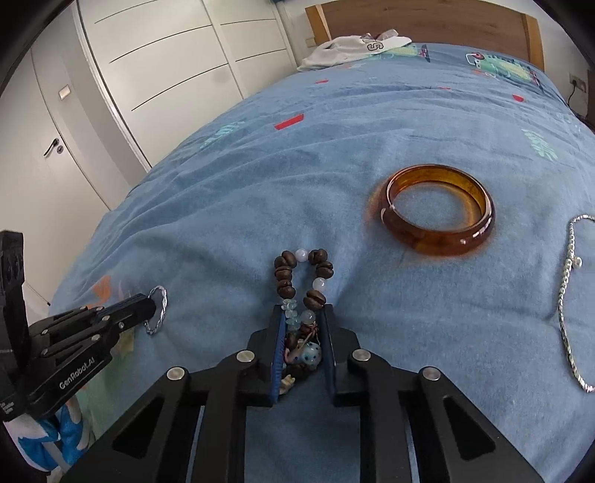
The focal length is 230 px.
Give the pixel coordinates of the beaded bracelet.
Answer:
(305,282)

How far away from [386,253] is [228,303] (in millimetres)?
92

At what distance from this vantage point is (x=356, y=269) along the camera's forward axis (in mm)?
115

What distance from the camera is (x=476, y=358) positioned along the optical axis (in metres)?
0.07

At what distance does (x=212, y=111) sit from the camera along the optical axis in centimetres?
98.0

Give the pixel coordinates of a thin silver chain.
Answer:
(561, 298)

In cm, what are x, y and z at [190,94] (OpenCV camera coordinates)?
(-56.1, -79.4, 83.6)

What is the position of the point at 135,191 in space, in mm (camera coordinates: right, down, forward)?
(-409, -151, 437)

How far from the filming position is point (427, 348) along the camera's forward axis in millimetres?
80

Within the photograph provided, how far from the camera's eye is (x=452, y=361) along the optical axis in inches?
2.84

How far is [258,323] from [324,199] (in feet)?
0.30

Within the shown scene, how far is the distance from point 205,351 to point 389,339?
0.316 ft

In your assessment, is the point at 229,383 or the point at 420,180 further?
the point at 420,180

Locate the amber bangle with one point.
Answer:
[439, 211]

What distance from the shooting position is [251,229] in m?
0.15

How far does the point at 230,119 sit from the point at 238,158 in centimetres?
33.1

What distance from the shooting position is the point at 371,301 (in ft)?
0.34

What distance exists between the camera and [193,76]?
802 millimetres

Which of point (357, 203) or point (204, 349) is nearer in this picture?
point (204, 349)

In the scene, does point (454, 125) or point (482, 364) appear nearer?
point (482, 364)

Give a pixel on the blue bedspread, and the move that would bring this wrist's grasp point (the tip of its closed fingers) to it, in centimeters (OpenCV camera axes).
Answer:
(260, 156), offset (-4.7, -14.0, 9.8)
